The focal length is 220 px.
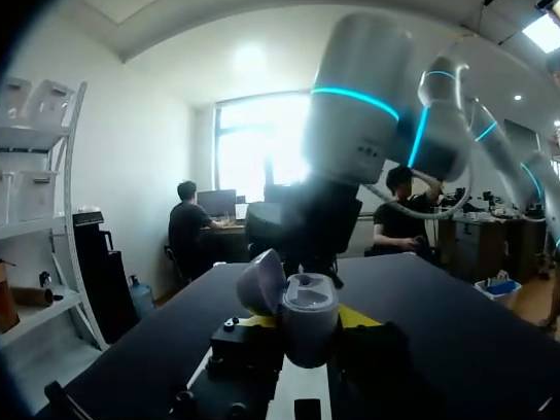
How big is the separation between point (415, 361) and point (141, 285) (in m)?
1.910

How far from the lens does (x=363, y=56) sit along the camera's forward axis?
0.482 ft

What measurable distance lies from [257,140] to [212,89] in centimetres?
99.5

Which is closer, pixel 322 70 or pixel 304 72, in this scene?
pixel 322 70

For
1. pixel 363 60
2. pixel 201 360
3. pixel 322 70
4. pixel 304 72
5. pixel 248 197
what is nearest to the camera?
pixel 363 60

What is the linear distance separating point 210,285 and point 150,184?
2087 millimetres

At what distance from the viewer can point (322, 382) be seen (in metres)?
0.172

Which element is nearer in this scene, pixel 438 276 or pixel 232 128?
pixel 438 276

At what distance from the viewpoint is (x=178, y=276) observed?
2450 millimetres

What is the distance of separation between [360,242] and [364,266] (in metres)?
1.758

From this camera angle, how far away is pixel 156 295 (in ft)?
6.561

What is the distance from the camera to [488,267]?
3.417ft

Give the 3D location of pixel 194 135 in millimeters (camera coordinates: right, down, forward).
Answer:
(-1321, -1129, 2972)

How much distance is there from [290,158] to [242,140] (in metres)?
0.755

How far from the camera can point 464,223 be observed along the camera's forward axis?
4.336 ft

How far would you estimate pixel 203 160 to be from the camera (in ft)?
9.854

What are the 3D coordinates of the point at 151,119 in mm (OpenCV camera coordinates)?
(-1507, -1045, 2034)

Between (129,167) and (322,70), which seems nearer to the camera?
(322,70)

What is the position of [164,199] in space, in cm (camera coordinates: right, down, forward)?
(-139.6, -14.7, 233.9)

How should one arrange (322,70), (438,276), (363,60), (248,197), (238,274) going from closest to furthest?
1. (363,60)
2. (322,70)
3. (438,276)
4. (238,274)
5. (248,197)

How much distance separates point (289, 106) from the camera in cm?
277.8

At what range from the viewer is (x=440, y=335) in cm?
20.2

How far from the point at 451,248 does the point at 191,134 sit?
3553 mm
